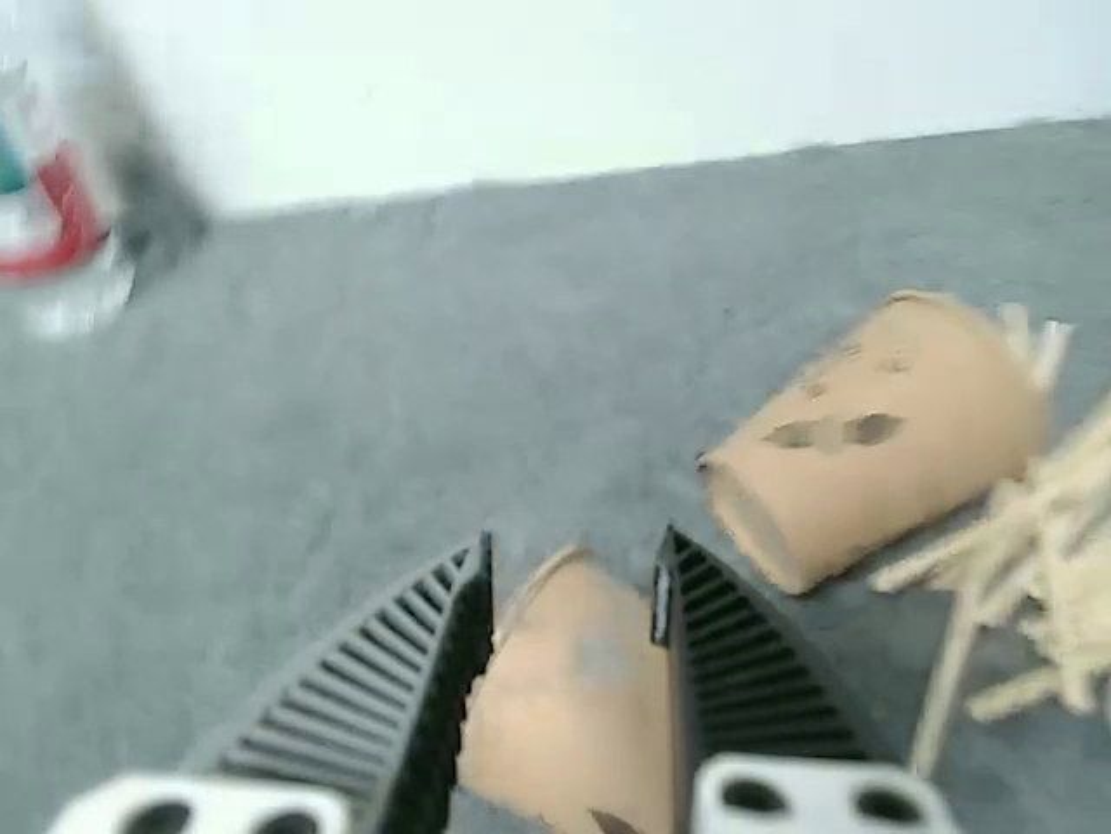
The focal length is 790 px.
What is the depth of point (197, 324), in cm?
37.2
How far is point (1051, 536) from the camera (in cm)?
23.2
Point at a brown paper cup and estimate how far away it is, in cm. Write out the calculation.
Position in the image: (920, 412)
Opposite edges: (750, 555), (1005, 346)
Apparent size = sqrt((1005 - 750)**2 + (555 - 346)**2) = 330 px
Physical size ~ 9.2 cm
Distance from the camera = focal length * physical size / apparent size = 790 * 9.2 / 330 = 22.0 cm
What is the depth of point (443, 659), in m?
0.10
